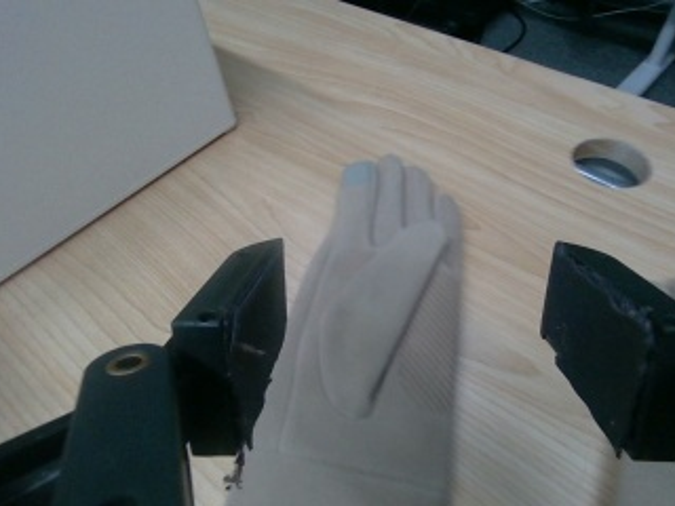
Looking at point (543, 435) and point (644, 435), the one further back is point (543, 435).
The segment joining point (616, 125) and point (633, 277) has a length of 295 millimeters.
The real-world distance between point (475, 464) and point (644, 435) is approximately 136 millimeters.
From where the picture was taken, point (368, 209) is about 278 millimeters away.
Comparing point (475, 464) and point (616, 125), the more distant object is point (616, 125).
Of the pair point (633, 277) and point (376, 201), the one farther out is point (376, 201).
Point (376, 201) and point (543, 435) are 156 millimeters apart.
